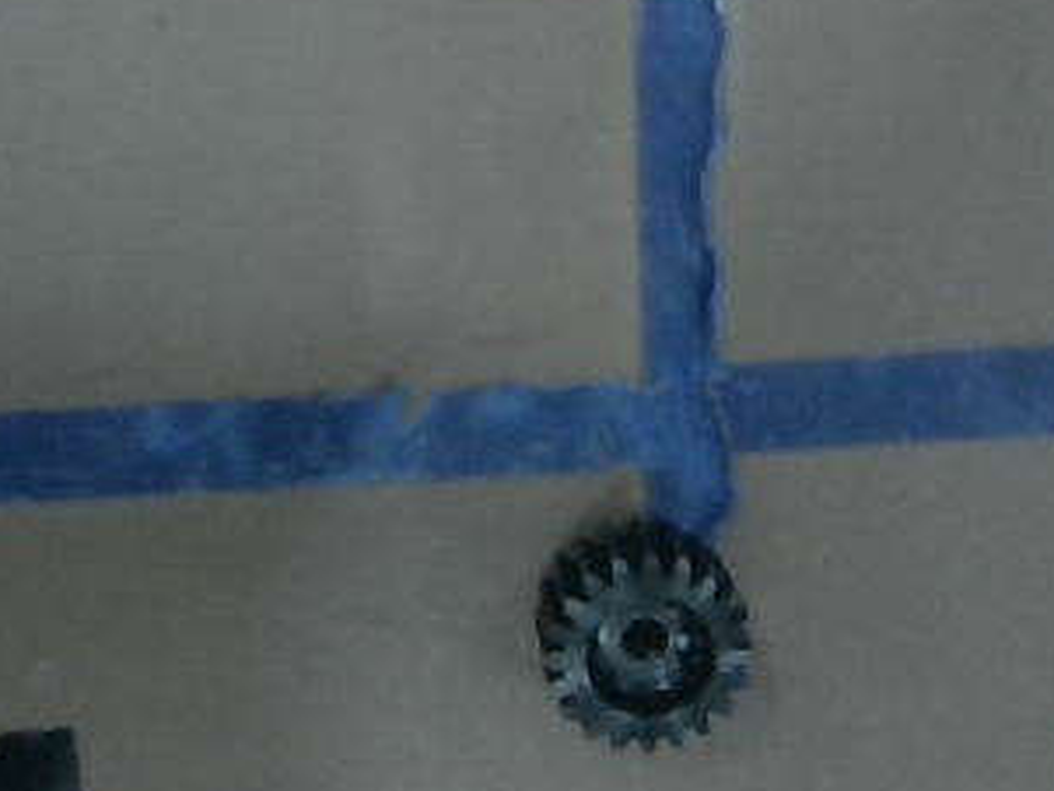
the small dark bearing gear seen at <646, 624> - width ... 0.022 meters
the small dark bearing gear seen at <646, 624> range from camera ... 0.170 meters
